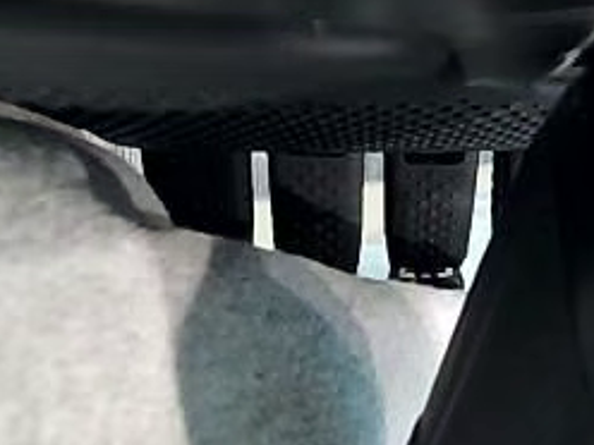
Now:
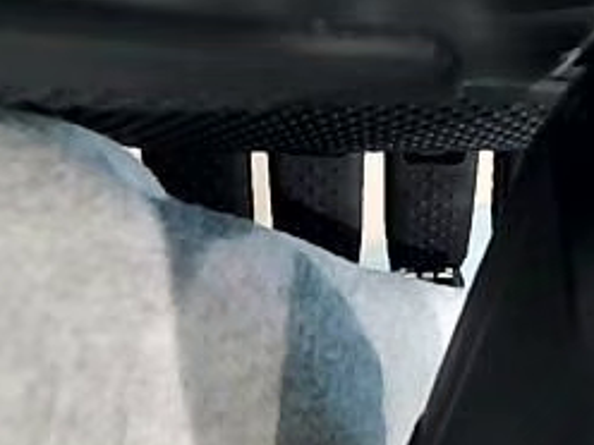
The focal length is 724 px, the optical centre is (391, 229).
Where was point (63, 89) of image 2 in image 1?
on the gripper
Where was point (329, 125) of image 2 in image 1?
on the gripper
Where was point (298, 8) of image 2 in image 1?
on the gripper
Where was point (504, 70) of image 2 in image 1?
on the gripper
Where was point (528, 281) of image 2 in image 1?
on the gripper
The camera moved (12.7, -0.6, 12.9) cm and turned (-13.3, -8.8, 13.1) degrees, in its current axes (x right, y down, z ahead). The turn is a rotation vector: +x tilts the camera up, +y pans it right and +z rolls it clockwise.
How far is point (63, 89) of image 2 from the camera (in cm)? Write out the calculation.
In image 1: it moves with the camera, so can't triangulate
Depth by eye: about 6.7 cm
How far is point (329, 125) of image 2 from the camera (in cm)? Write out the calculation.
In image 1: it moves with the camera, so can't triangulate
Depth by eye: about 8.3 cm
